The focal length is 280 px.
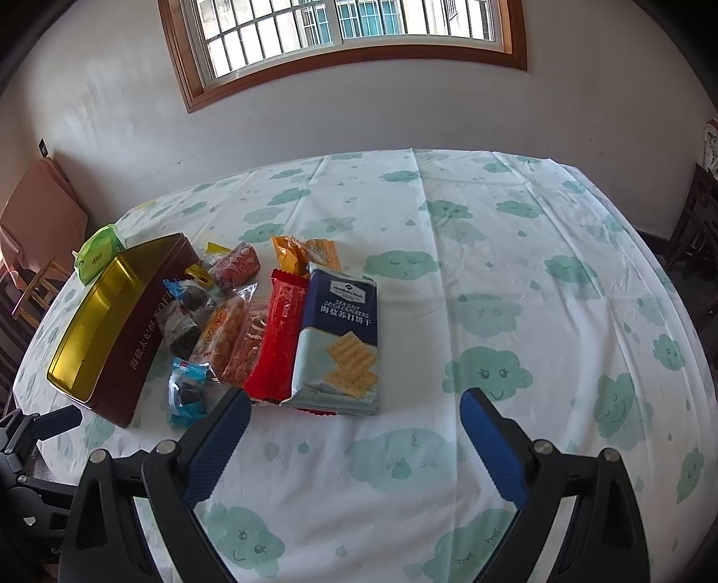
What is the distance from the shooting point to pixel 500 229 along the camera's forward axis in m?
0.278

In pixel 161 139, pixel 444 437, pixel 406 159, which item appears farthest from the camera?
pixel 161 139

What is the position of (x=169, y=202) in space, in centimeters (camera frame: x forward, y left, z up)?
(55.5, 47.3, 27.8)

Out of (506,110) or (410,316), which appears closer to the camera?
(410,316)

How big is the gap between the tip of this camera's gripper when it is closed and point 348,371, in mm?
43

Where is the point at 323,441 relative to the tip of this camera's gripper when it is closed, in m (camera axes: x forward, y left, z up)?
(0.036, 0.021, -0.049)

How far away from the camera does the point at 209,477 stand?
0.227ft

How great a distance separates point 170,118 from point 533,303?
1671mm

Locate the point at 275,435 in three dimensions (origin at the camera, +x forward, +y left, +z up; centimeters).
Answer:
(17.1, 5.4, -8.7)

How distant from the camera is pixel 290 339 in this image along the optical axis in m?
0.185

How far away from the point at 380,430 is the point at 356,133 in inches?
46.90

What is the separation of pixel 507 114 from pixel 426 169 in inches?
34.87

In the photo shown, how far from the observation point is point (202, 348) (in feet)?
0.651

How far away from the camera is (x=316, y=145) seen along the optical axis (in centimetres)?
107.0

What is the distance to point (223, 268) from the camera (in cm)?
25.3

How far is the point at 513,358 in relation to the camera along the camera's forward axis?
0.180m

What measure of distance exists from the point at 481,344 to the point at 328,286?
12.6 centimetres

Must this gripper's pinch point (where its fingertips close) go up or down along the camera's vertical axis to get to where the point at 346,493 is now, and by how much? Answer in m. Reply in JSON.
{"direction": "down", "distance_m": 0.075}

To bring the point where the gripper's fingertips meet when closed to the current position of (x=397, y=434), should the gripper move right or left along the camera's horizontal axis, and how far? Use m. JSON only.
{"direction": "right", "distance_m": 0.027}

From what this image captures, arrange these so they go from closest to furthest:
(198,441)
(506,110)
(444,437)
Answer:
(198,441) < (444,437) < (506,110)

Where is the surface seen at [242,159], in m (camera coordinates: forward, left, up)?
(1.144, 0.550, 0.745)

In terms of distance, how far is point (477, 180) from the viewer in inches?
14.35

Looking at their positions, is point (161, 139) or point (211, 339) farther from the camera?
point (161, 139)

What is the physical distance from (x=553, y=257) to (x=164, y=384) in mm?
417

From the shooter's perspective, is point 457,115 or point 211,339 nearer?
point 211,339

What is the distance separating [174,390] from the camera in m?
0.173

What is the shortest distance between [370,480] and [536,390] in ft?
0.426
